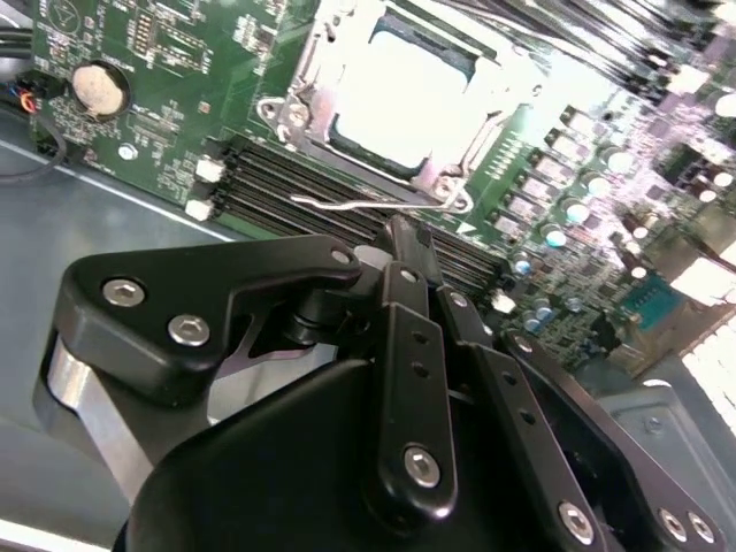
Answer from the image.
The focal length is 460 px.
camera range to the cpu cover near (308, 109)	7 in.
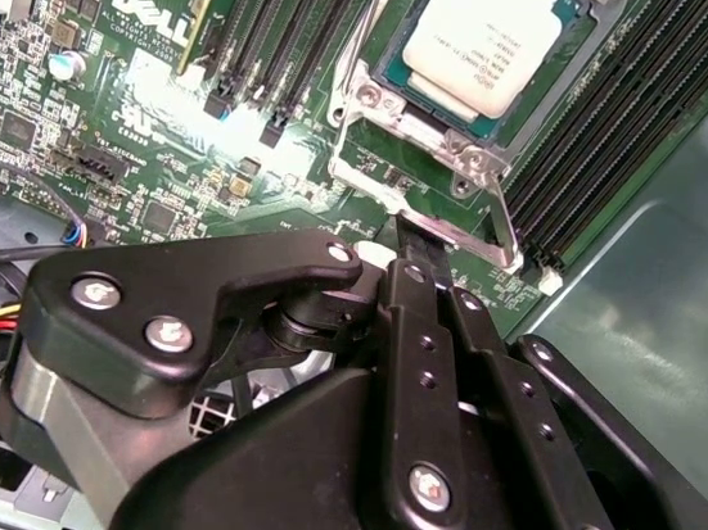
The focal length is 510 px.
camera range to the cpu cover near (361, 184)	8 in.
